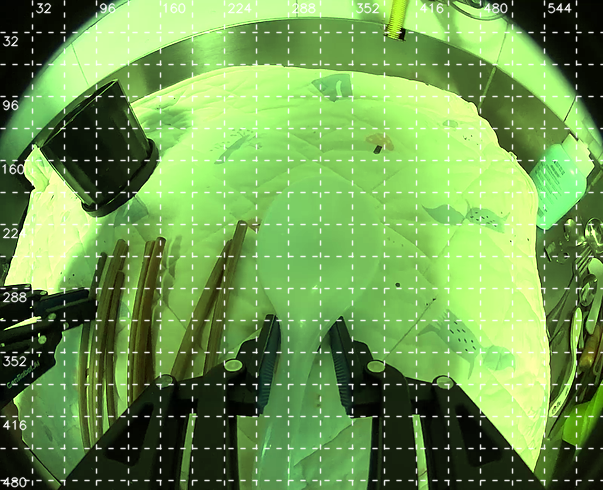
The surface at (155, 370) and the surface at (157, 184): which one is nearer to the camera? It's the surface at (155, 370).
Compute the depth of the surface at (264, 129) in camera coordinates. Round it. Depth: 8 in.
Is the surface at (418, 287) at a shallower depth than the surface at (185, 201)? Yes
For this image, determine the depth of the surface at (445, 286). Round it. Its depth is about 5 in.
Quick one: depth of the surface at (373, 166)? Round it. Roughly 7 in.
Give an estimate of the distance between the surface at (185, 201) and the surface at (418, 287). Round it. My estimate is 7 in.
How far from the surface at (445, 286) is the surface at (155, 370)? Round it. approx 8 in
